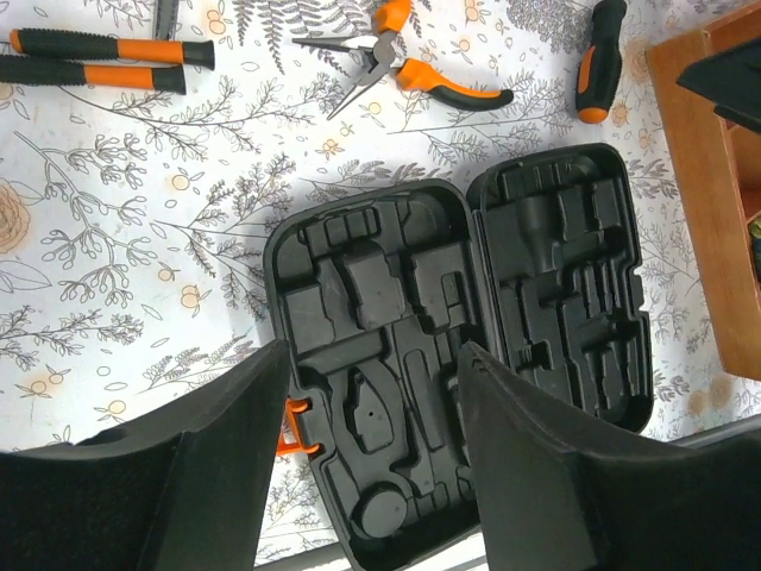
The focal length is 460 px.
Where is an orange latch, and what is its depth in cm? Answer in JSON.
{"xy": [287, 449], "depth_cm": 29.2}
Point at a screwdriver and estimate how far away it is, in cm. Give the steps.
Position in the image: (596, 86)
Edge pixels: (584, 58), (621, 64)
Apparent span = √((621 - 584)² + (64 - 58)²) = 37 px
Physical span ≈ 2.9 cm
Depth = focal length · physical span / apparent span = 460 · 2.9 / 37 = 36.1 cm
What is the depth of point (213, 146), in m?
0.273
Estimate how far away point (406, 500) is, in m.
0.331
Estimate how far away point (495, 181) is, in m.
0.340
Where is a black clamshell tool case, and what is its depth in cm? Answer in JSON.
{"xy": [387, 278], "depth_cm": 29.5}
